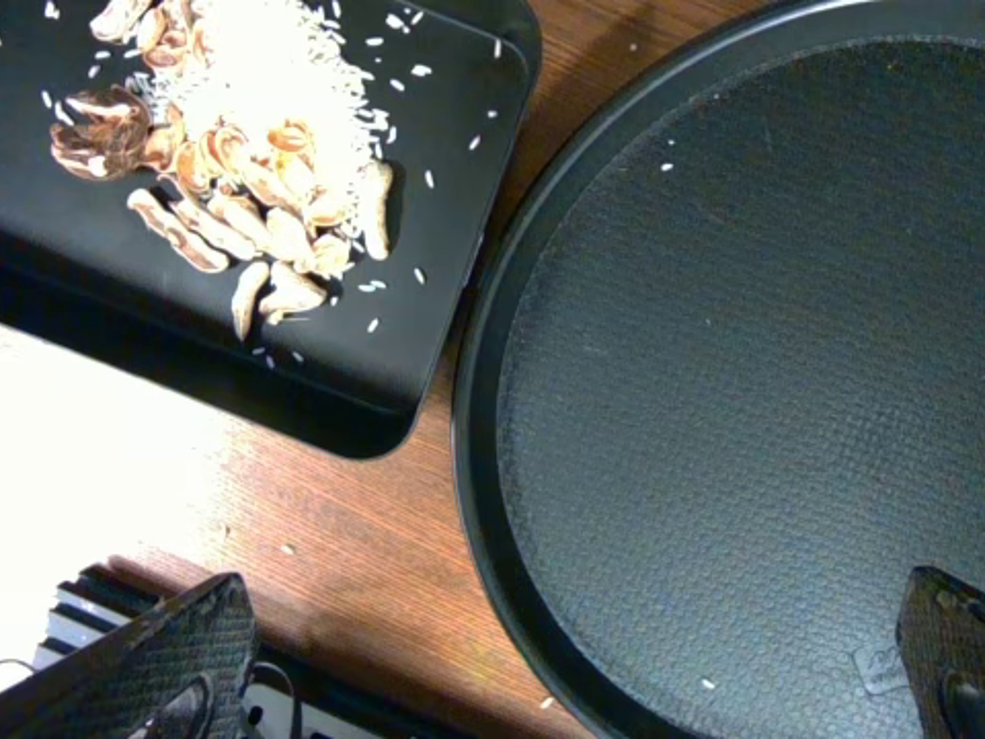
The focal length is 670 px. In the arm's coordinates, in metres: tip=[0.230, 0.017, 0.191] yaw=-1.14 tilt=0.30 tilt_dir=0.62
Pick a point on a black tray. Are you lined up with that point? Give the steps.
Black tray: pixel (44, 259)
Spot straight below the gripper: (607, 375)
Offset right in the picture: about -0.258 m
Offset up in the picture: about 0.048 m
Picture right, in the arm's axes = (cos(yaw), sin(yaw)) = (cos(-1.14), sin(-1.14)) = (0.418, -0.909)
Picture up, in the arm's axes = (-sin(yaw), cos(yaw)) = (0.909, 0.418)
Move = offset right * picture right + offset up * picture up = -0.258 * (0.418, -0.909) + 0.048 * (0.909, 0.418) = (-0.064, 0.255) m
Goal = tip + move = (0.230, 0.017) + (-0.064, 0.255) = (0.166, 0.272) m
Length of the move = sqrt((-0.064)^2 + 0.255^2) = 0.263 m
Lined up (within 0.02 m)? 0.263 >= 0.02, so no
